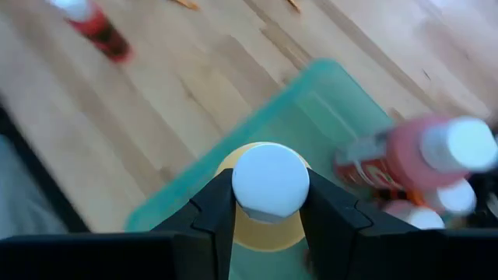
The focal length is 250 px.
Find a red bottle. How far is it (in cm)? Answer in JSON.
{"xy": [87, 19], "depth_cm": 24.4}
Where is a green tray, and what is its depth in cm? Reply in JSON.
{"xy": [322, 113], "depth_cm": 30.6}
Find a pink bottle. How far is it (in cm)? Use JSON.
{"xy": [421, 155], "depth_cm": 15.3}
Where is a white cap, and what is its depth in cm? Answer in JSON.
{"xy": [270, 177], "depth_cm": 8.8}
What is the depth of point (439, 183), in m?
0.155
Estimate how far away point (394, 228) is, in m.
0.059
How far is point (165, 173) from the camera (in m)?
0.294
